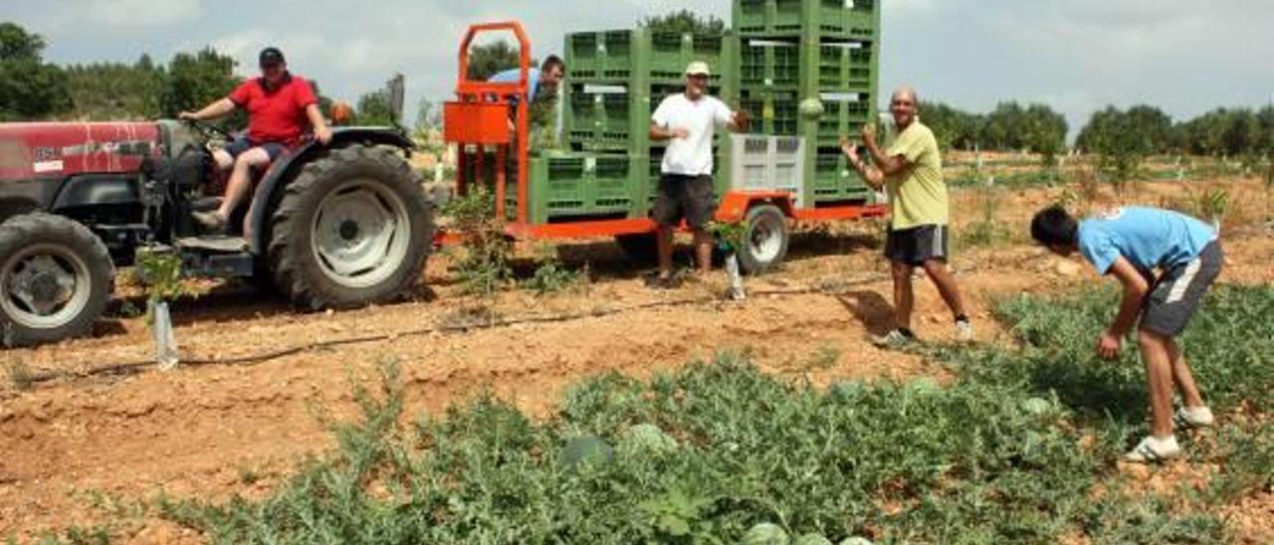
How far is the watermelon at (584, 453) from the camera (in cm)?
506.6
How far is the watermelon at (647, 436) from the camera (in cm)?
525.4
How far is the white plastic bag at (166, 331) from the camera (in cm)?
615.6
